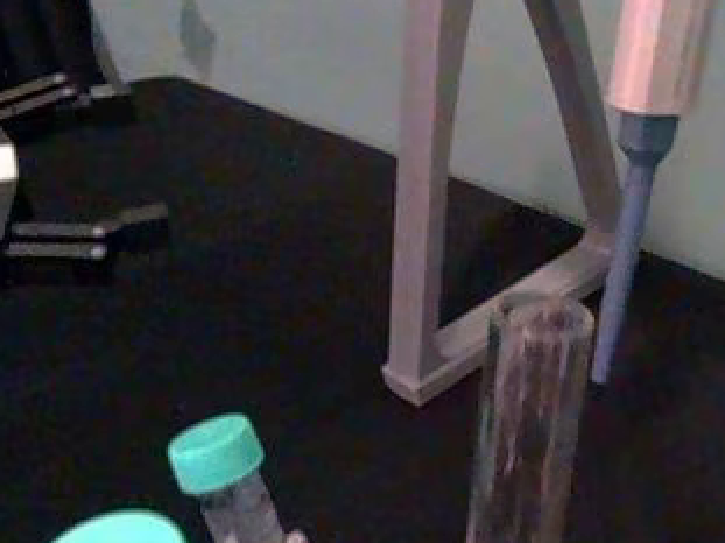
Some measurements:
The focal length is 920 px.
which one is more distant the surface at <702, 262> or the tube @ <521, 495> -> the surface at <702, 262>
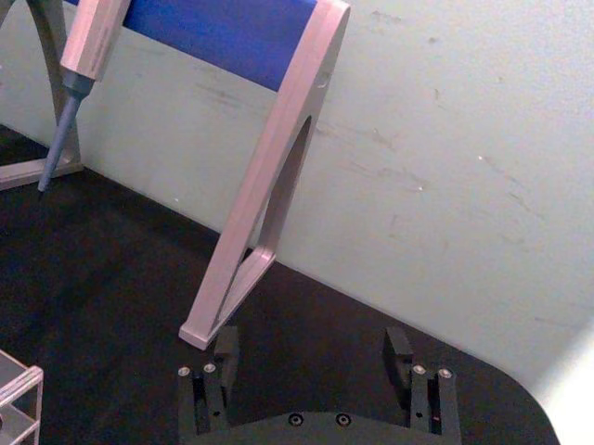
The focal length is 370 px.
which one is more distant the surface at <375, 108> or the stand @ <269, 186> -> the surface at <375, 108>
